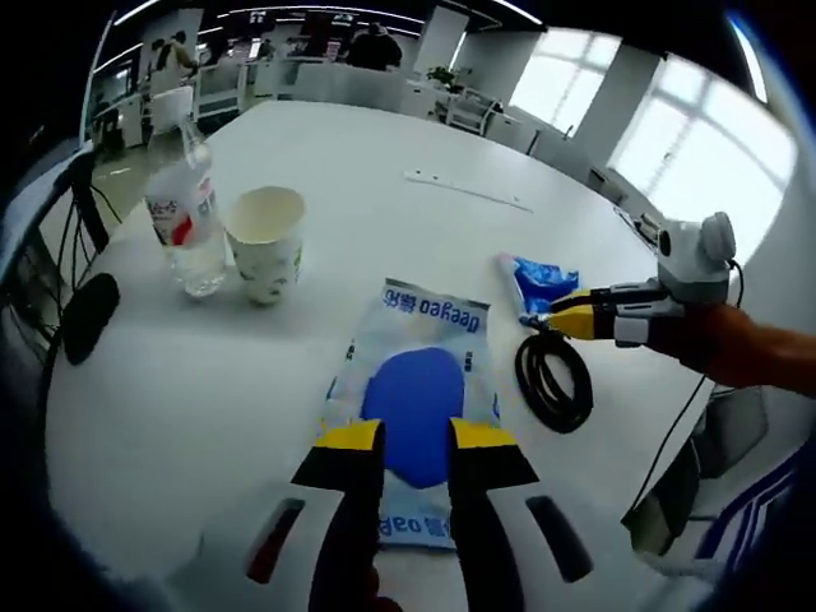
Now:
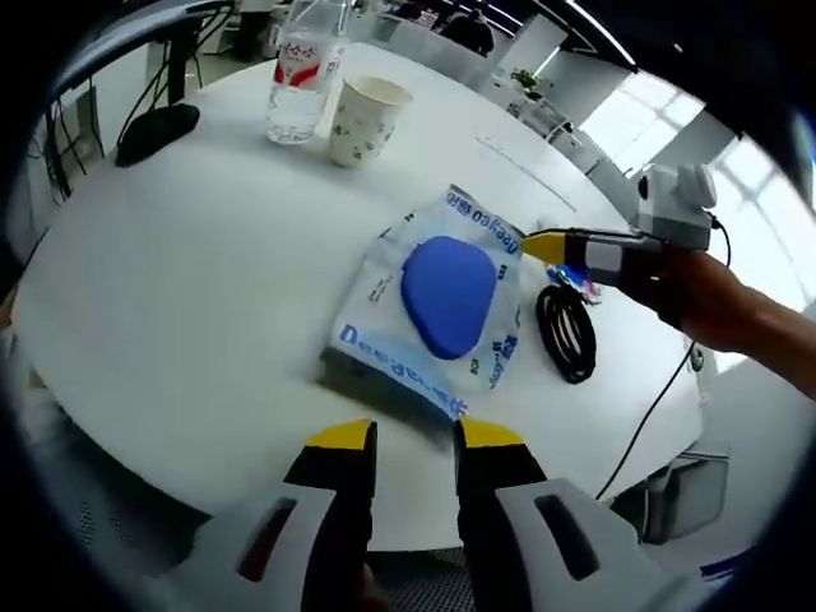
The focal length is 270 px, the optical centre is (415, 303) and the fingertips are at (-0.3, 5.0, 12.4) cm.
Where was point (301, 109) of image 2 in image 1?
[200, 259]
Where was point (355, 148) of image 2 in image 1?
[268, 288]
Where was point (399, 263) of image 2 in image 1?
[356, 413]
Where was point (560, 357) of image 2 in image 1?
[548, 413]
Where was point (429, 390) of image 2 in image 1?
[420, 531]
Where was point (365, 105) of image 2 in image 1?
[255, 248]
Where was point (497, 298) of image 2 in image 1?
[469, 395]
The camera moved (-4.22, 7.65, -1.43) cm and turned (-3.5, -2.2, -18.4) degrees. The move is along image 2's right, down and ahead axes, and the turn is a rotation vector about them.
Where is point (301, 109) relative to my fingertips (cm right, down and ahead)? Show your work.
Same point in image 1: (200, 259)
Lens distortion: too large to triangulate
Depth by eye ≈ 17.4 cm
Right of the camera ≈ -10.0 cm
Down from the camera ≈ -16.9 cm
From the fingertips = (right, down, depth) − fingertips = (-10.0, -16.9, 17.4) − (-0.3, 5.0, 12.4) = (-9.7, -21.9, 5.0) cm
Would the fingertips close on that exact spot? no
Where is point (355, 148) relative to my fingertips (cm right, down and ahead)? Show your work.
Same point in image 1: (268, 288)
Lens distortion: too large to triangulate
Depth by eye ≈ 20.1 cm
Right of the camera ≈ -5.2 cm
Down from the camera ≈ -13.4 cm
From the fingertips = (right, down, depth) − fingertips = (-5.2, -13.4, 20.1) − (-0.3, 5.0, 12.4) = (-4.9, -18.4, 7.7) cm
Would the fingertips close on that exact spot? no
